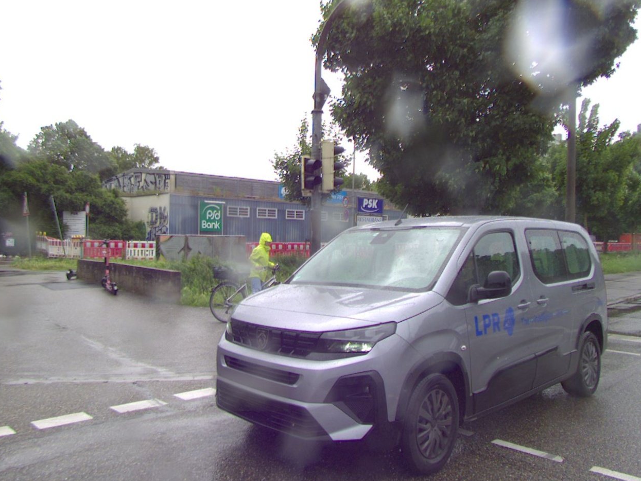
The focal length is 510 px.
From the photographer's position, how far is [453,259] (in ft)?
13.1

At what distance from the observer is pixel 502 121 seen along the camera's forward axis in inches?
602

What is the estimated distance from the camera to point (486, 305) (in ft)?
13.4

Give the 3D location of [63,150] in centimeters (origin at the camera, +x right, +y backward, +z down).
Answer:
(-2982, -5639, -1014)

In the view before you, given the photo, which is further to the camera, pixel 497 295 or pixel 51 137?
pixel 51 137

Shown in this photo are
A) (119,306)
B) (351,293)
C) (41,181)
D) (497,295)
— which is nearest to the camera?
(351,293)

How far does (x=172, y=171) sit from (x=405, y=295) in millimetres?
35829

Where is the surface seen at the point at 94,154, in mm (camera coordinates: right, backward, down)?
(-28269, -61283, -10424)

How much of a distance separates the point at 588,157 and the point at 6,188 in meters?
31.9

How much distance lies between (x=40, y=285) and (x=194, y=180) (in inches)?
1054

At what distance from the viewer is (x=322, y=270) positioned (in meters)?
5.01

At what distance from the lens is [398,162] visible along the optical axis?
49.1ft

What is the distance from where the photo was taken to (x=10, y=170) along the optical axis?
30.4 metres

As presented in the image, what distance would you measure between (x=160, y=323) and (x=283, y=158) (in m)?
15.1

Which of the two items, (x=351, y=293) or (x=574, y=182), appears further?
(x=574, y=182)

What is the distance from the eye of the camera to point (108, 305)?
9992 millimetres

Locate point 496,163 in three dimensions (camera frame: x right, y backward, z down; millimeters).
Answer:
(4806, -14894, -2053)

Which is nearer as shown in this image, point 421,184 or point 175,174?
point 421,184

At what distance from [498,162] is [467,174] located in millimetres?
872

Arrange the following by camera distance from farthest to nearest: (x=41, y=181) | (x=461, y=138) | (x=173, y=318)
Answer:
(x=41, y=181), (x=461, y=138), (x=173, y=318)

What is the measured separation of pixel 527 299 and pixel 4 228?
36186mm

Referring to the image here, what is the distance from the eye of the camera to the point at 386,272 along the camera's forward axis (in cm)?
585

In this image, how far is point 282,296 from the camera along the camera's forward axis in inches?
159
